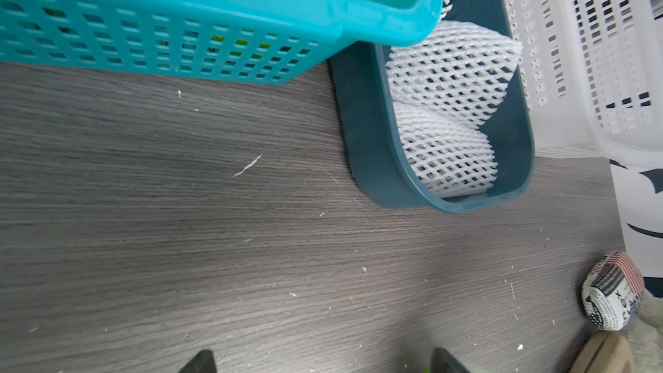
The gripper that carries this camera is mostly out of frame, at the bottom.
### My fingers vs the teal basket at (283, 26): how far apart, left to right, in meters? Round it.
left: 0.01 meters

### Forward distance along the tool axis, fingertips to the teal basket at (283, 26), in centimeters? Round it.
3 centimeters

